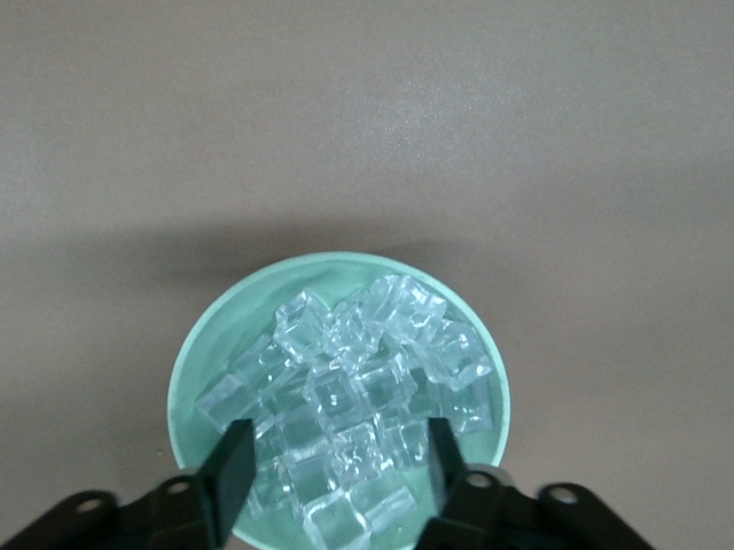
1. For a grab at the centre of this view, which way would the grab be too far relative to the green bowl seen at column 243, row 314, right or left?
right
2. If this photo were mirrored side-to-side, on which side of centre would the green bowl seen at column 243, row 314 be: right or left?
right
